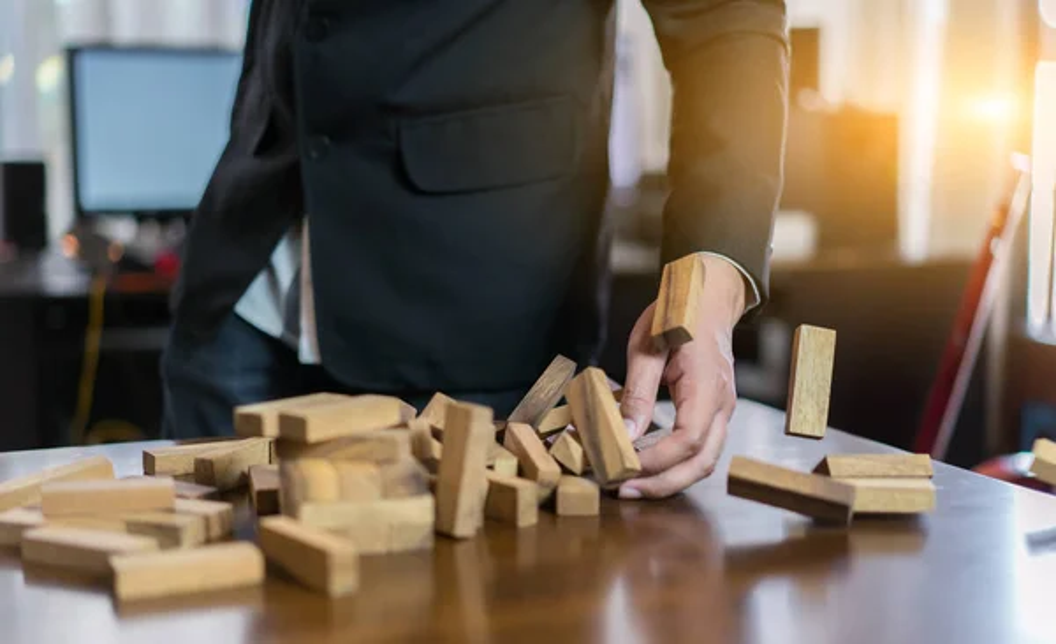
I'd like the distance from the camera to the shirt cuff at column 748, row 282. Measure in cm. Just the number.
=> 138.0
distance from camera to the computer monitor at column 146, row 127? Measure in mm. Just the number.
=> 3181
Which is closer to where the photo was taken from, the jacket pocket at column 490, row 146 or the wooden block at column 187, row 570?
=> wooden block
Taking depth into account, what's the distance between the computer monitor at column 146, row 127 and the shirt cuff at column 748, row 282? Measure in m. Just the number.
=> 1.989
